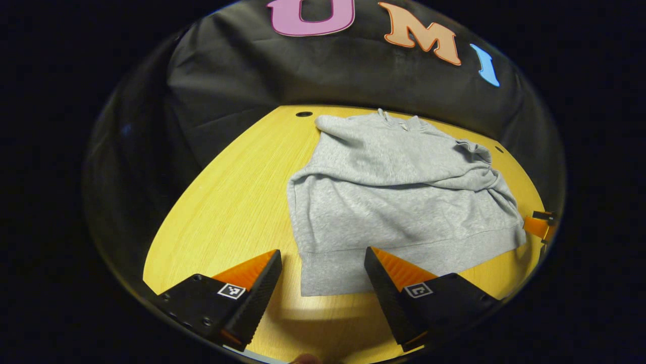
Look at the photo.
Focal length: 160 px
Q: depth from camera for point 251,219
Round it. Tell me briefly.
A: The depth of point 251,219 is 18 centimeters.
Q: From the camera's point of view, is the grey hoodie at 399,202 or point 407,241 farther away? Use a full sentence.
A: Out of point 407,241 and the grey hoodie at 399,202, the one further from the camera is the grey hoodie at 399,202.
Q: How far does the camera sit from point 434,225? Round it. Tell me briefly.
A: Point 434,225 is at a depth of 15 centimeters.
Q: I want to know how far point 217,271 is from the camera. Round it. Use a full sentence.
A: The estimated depth of point 217,271 from the camera is 12 centimeters.
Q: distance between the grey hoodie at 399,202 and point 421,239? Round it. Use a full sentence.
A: The estimated distance from point 421,239 to the grey hoodie at 399,202 is 6 centimeters.
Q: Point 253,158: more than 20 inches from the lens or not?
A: No.
